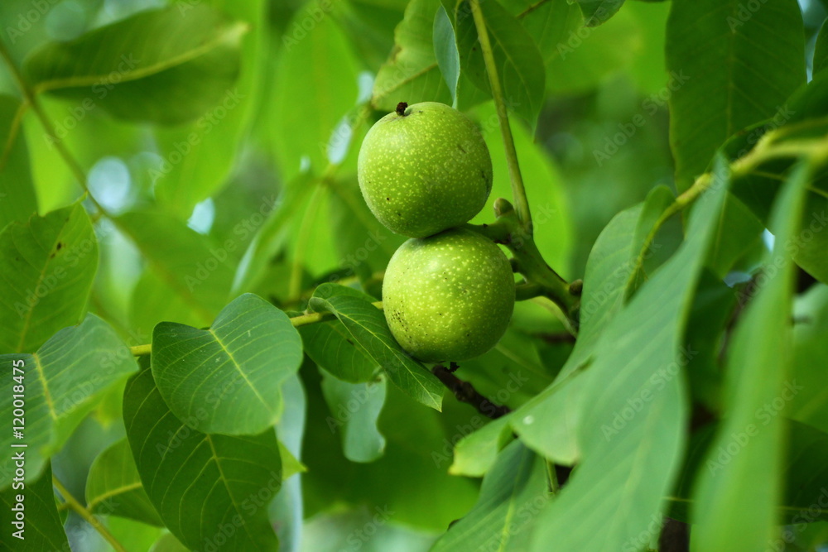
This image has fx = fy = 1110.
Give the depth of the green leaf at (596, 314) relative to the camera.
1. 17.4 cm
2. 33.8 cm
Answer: 2
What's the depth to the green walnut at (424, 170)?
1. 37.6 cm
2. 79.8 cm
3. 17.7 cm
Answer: 1
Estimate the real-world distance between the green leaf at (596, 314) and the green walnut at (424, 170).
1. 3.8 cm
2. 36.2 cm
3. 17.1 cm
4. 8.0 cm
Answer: 4
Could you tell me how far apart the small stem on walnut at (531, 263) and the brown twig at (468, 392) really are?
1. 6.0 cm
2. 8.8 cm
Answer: 1
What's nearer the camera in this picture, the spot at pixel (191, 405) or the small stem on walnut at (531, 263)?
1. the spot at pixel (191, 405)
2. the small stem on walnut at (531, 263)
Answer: 1
